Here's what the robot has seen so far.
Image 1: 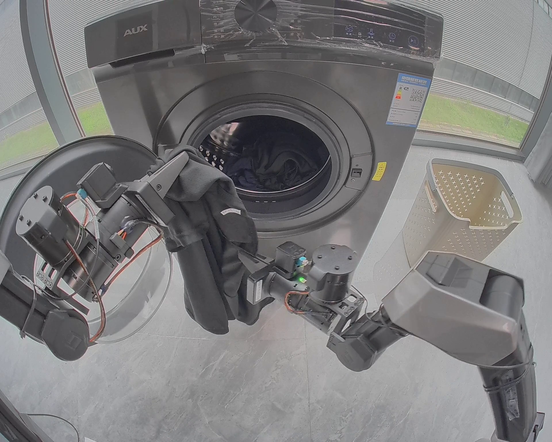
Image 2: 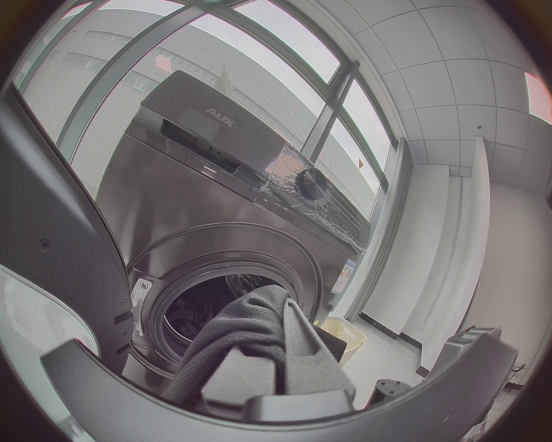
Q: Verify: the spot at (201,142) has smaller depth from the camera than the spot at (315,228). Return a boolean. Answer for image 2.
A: True
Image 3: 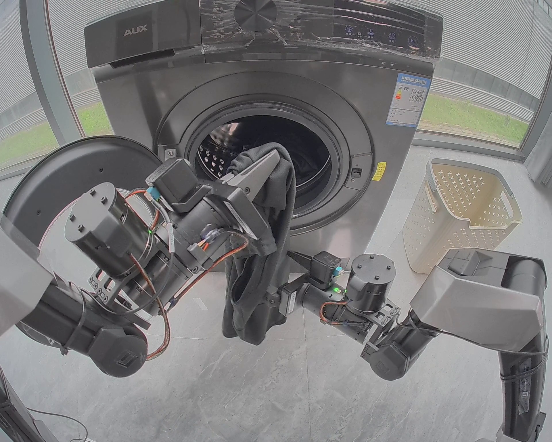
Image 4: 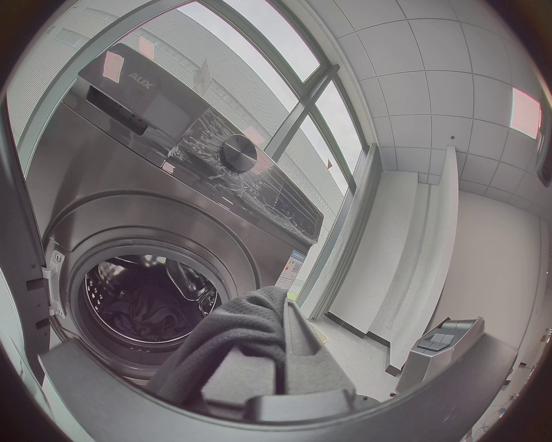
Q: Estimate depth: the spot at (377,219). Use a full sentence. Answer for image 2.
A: The distance between the lens and the spot at (377,219) is 6.0 feet.
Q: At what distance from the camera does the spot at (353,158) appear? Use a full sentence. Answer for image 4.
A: The spot at (353,158) has a depth from the camera of 6.7 feet.
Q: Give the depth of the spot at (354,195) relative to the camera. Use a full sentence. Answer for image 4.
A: Relative to the camera, the spot at (354,195) sits at a depth of 6.5 feet.
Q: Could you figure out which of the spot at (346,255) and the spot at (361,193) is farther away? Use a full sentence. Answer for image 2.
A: Comparing the spot at (361,193) and the spot at (346,255), the more distant object is the spot at (361,193).
